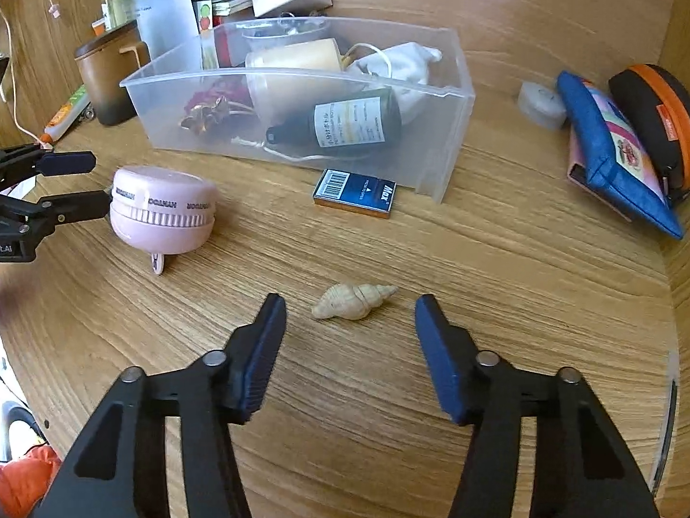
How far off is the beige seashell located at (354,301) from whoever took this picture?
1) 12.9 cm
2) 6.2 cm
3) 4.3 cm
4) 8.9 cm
1

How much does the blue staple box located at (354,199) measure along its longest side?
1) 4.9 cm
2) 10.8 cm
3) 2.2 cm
1

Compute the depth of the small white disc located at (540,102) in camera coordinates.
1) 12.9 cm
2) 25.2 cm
2

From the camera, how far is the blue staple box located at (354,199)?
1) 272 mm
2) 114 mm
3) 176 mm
3

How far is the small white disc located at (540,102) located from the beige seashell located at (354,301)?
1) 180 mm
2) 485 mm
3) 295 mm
3

